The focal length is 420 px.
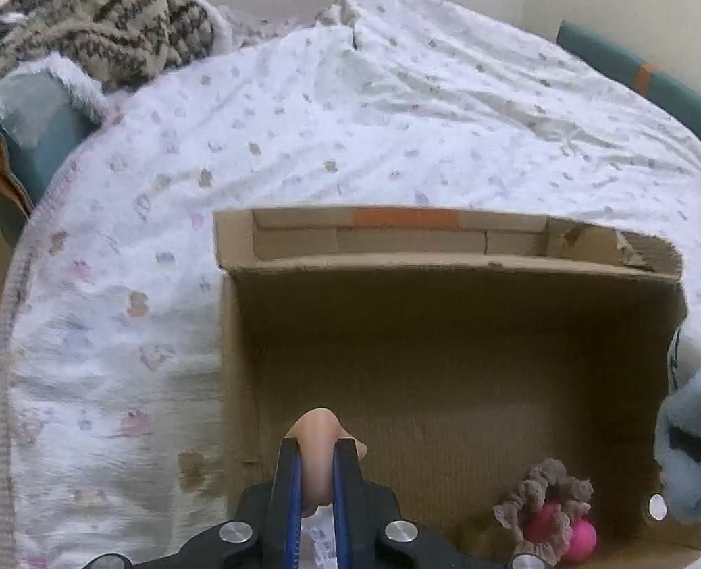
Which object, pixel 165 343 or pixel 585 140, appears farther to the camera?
pixel 585 140

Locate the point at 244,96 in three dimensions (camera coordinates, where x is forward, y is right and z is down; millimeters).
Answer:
(650, -174, -330)

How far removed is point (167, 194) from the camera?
0.41 metres

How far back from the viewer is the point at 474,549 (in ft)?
0.72

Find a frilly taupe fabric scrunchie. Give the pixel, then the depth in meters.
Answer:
[541,507], 0.227 meters

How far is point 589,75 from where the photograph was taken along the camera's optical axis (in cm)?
91.9

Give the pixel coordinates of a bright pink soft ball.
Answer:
(581, 534)

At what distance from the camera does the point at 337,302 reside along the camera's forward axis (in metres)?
0.21

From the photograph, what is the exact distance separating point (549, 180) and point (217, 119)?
1.674 ft

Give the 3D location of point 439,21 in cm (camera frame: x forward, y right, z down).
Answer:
(107.1, 28.6, -81.3)

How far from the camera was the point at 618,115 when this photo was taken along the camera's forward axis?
836 mm

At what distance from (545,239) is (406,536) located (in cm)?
37.7

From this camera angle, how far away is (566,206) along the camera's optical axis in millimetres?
528

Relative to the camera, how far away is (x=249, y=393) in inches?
8.13

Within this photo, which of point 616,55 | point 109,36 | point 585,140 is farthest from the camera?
point 616,55

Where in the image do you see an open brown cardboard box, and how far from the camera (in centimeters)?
(456, 355), 27.9 centimeters

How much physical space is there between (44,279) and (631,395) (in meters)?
0.49

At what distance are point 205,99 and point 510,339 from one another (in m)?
0.59

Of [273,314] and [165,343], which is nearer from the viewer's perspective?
[273,314]

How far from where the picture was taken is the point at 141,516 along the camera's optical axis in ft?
0.72
